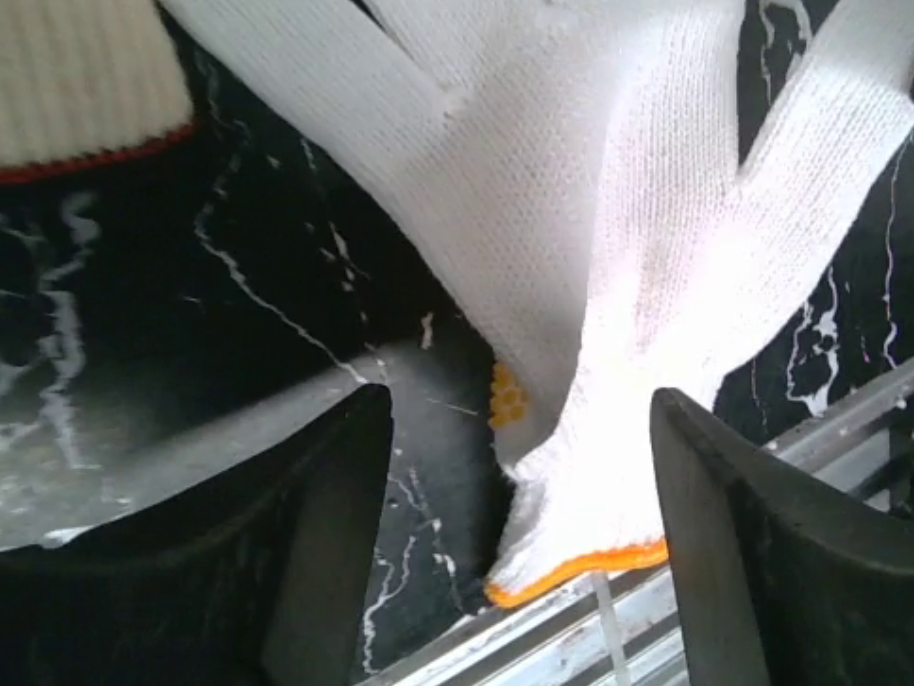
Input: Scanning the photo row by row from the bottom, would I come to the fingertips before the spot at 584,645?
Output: no
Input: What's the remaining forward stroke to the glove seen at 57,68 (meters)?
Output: 0.018
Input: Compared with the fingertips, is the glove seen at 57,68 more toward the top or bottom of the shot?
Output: top
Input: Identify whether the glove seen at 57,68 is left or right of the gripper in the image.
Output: left
